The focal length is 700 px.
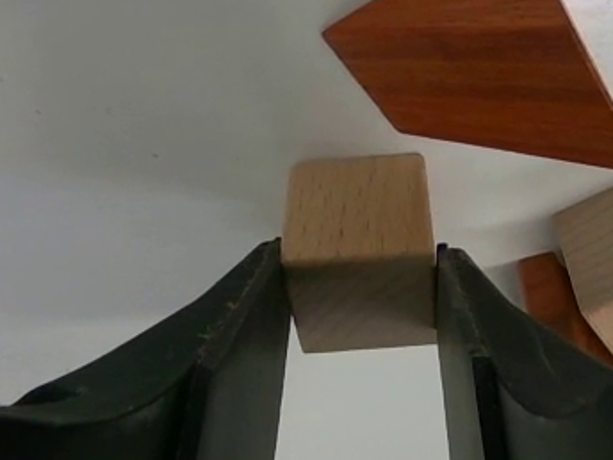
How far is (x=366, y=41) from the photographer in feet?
0.41

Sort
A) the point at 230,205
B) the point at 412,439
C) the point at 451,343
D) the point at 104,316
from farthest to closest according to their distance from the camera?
the point at 412,439 > the point at 104,316 > the point at 230,205 > the point at 451,343

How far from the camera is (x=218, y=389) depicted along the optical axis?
86 millimetres

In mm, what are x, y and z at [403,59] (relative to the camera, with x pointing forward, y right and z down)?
(119, 17, -30)

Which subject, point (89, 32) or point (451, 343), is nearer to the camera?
point (451, 343)

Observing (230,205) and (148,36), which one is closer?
(148,36)

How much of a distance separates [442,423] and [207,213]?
0.368ft

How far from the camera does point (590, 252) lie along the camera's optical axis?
0.487 feet

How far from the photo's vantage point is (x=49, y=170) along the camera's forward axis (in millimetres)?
161

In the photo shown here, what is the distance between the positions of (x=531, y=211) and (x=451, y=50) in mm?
67

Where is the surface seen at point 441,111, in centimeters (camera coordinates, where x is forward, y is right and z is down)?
(12.5, 2.5, -2.2)

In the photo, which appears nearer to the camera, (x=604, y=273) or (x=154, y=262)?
(x=604, y=273)

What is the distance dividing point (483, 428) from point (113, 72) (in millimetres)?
102

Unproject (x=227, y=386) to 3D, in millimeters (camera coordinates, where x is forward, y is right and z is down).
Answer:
(90, -10, 19)

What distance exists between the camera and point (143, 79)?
0.14 m

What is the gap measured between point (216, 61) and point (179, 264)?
61 mm

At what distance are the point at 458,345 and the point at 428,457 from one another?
0.16 meters

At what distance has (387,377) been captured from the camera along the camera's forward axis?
21.1cm

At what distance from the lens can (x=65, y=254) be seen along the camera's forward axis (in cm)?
18.0

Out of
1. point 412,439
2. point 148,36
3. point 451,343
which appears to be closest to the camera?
point 451,343

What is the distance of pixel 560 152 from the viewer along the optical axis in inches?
4.31

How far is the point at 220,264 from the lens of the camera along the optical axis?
18.0cm

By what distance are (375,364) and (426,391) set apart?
0.84 inches
